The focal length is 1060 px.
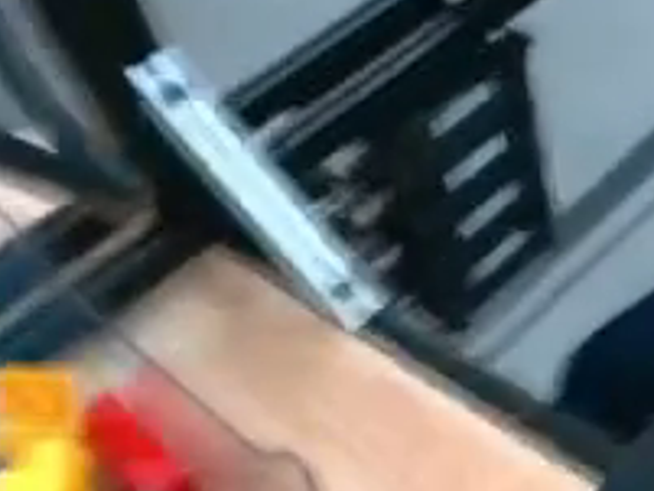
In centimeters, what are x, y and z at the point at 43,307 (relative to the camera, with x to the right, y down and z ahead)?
(-12.0, 2.8, 51.6)

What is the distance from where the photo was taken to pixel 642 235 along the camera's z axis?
1.622m

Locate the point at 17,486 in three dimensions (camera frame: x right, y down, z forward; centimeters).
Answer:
(-10.3, 8.5, 40.5)

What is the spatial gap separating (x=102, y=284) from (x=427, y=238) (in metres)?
0.222

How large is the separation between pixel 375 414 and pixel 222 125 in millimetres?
150

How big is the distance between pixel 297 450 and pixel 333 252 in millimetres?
100

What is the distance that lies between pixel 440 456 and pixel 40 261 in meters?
0.206

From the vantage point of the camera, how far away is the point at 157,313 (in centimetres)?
54.4

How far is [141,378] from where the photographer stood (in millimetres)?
504

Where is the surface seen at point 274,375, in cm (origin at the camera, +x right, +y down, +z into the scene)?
(-2.1, 5.9, 49.4)

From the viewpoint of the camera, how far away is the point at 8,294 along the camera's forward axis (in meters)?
0.509

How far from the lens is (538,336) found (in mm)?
1494

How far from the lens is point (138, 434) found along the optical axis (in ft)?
1.412

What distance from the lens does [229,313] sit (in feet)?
1.744

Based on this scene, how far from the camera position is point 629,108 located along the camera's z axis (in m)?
1.903

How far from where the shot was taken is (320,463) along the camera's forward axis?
45.1 cm
